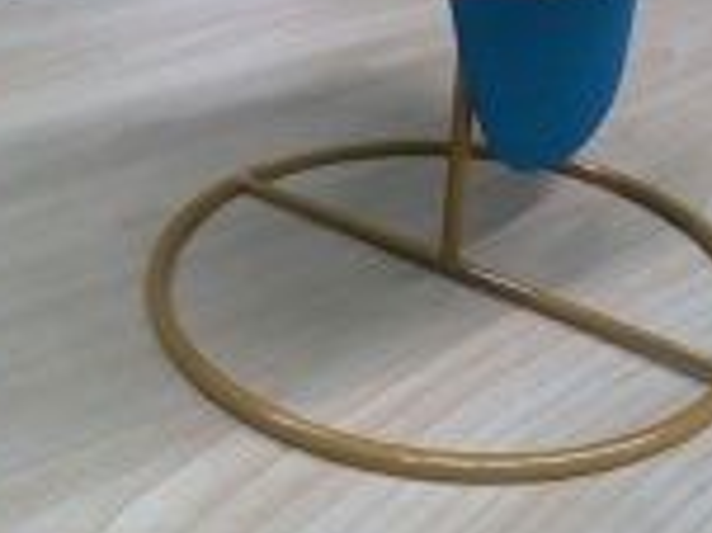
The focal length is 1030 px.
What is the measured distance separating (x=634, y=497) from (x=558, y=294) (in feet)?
0.240

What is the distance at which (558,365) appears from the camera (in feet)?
0.799

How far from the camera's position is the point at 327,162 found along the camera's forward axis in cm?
33.4

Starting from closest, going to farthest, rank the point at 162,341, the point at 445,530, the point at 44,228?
the point at 445,530 < the point at 162,341 < the point at 44,228

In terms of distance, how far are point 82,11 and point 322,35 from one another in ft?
0.375

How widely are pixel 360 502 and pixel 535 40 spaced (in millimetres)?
116

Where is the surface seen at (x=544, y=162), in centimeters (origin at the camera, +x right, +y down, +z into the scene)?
(5.0, -2.7, 27.1)

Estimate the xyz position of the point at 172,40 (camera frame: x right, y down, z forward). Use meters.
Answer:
(-0.079, -0.097, 0.435)

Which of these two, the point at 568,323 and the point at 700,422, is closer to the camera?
the point at 700,422

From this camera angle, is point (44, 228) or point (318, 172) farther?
point (318, 172)

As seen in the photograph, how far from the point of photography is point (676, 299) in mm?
269

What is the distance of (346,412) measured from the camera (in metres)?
0.227

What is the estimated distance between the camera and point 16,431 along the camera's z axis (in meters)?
0.219

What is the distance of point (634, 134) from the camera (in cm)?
36.1

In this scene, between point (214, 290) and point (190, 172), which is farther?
point (190, 172)

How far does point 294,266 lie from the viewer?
10.97 inches

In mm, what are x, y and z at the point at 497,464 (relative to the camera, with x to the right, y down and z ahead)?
(28, 40, 209)

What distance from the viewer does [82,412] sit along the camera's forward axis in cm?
22.5

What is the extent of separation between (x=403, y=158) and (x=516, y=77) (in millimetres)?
94

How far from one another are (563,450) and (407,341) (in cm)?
5.1

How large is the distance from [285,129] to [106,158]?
6.3 centimetres

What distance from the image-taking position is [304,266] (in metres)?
0.279

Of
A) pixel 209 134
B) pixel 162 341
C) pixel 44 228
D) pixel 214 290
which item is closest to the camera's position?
pixel 162 341
